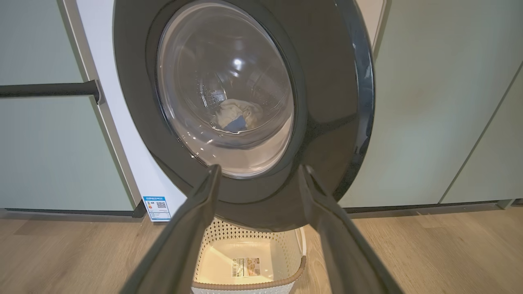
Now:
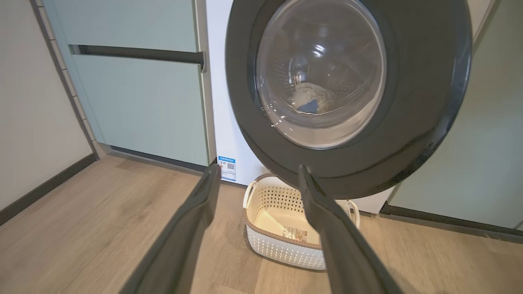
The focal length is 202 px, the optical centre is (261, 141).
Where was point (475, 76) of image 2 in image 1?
[382, 77]
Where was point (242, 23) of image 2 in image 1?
[133, 44]
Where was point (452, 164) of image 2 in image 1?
[377, 160]
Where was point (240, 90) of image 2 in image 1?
[149, 120]
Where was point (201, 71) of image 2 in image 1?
[96, 102]
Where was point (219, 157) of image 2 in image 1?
[144, 198]
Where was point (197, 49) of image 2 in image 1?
[85, 78]
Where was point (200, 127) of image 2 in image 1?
[112, 168]
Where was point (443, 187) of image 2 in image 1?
[374, 181]
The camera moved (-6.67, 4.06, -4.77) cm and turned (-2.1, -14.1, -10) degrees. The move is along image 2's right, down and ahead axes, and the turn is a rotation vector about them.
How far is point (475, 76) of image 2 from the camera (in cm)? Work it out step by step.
Same point in image 1: (382, 77)
Lens distortion: too large to triangulate
Depth by eye ≈ 41.0 cm
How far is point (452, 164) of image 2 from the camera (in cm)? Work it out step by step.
Same point in image 1: (377, 160)
Lens distortion: too large to triangulate
Depth by eye ≈ 52.4 cm
